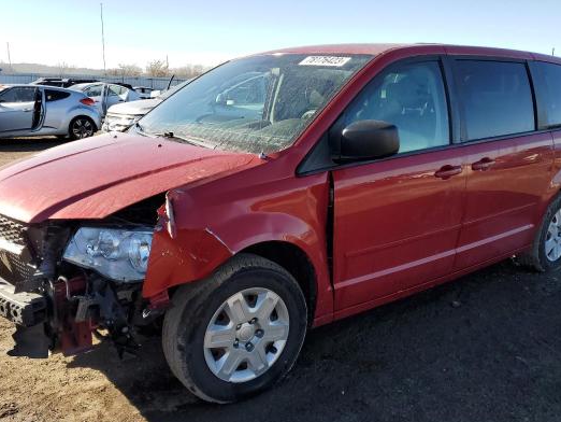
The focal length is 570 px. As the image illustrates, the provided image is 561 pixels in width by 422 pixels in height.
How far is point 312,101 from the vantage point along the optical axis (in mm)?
3312

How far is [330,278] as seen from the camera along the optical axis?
3206 millimetres

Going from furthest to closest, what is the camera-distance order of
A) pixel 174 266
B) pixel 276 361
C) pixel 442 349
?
pixel 442 349, pixel 276 361, pixel 174 266

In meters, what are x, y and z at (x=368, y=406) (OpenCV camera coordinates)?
(0.47, 1.04, 2.98)

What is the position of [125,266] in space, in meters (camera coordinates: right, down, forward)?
(-0.72, 0.26, 2.64)

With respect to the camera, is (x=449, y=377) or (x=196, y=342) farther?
(x=449, y=377)

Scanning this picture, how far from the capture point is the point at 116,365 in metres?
3.37

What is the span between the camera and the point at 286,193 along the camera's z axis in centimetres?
292

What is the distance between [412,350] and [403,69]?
1787 mm

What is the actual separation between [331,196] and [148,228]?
99cm

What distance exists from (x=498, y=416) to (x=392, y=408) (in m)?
0.54

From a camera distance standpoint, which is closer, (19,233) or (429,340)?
(19,233)

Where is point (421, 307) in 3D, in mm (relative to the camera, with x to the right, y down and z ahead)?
(1082, 736, 4294)

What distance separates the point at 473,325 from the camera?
13.1 ft

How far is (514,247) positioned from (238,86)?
2.58 meters

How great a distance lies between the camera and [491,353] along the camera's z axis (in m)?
3.60

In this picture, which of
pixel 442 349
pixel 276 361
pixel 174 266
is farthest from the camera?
pixel 442 349

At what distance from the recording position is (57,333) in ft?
8.51

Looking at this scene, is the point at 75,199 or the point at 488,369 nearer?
the point at 75,199

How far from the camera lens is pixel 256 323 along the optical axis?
2.95 metres

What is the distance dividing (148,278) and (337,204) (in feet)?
3.66

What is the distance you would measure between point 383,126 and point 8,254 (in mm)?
2077

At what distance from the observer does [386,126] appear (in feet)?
10.1
